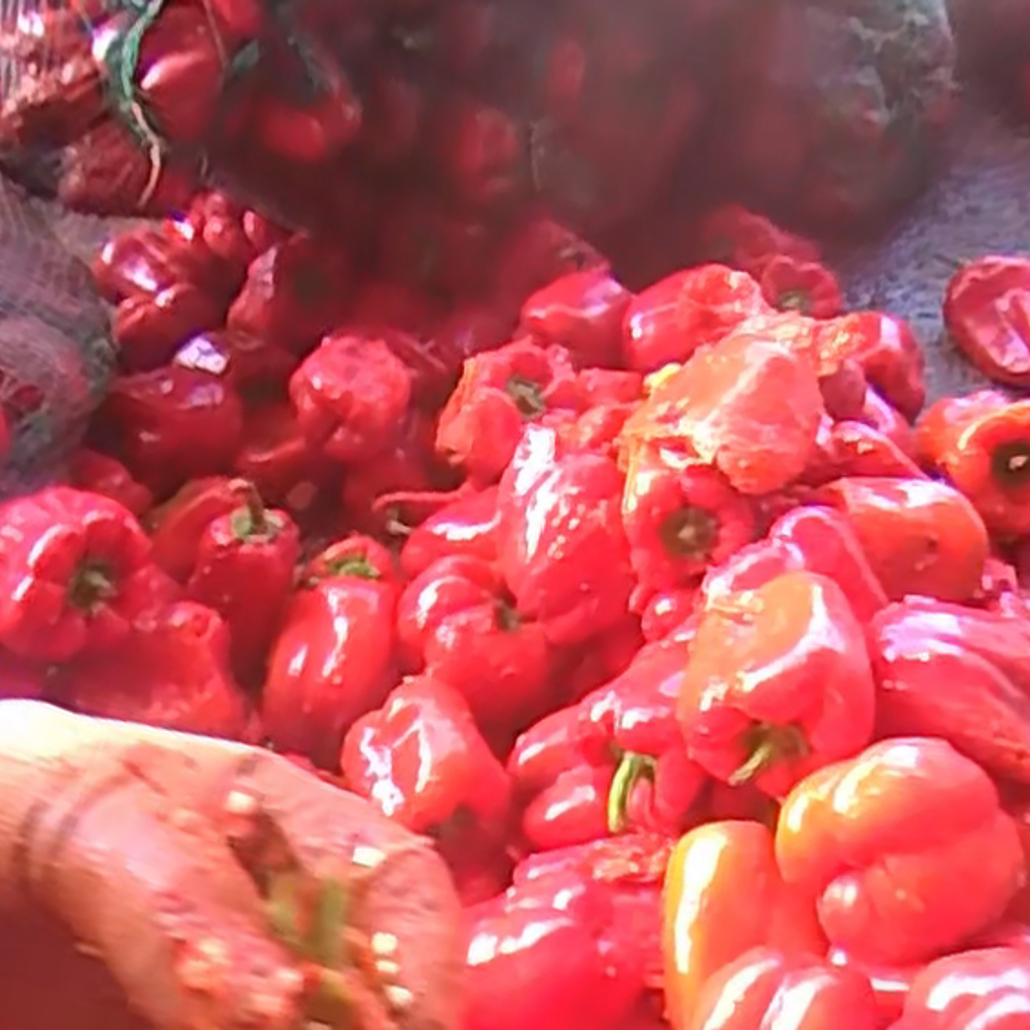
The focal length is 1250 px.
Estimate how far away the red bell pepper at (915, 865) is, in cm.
54.0
